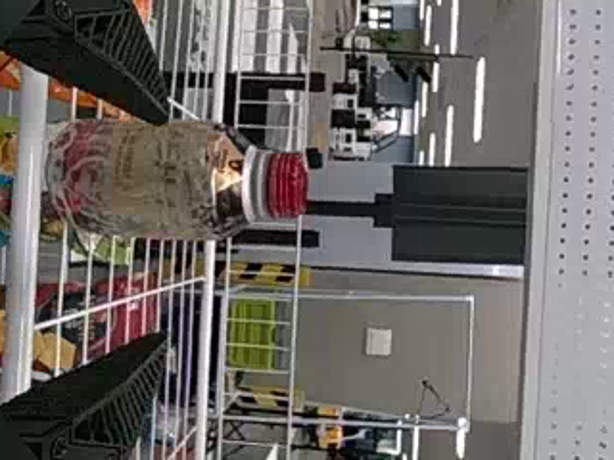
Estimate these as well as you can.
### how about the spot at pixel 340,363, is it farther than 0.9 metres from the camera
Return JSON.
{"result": true}

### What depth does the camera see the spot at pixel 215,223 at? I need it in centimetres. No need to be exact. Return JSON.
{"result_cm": 22}

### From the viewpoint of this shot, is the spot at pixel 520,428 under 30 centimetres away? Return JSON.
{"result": false}

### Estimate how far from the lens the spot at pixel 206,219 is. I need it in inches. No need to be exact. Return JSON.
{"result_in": 8}

